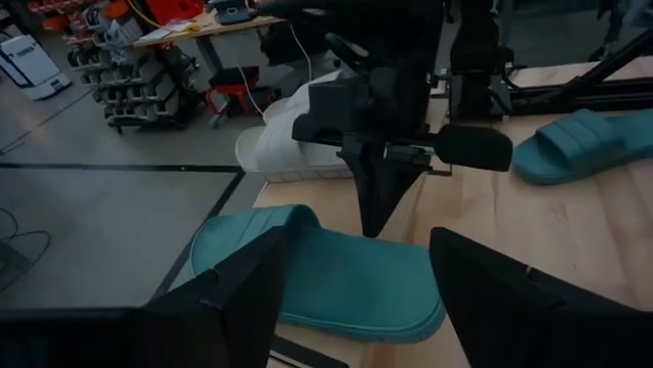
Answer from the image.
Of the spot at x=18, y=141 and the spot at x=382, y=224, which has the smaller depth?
The spot at x=382, y=224
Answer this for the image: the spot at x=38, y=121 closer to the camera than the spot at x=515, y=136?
No
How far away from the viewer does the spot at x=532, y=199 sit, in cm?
50.2 centimetres
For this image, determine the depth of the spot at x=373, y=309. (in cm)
26.0 centimetres
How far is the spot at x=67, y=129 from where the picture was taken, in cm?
365.3 centimetres
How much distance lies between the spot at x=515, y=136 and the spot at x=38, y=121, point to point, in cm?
529.2 centimetres
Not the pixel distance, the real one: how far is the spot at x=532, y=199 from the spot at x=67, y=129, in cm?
455.8 centimetres
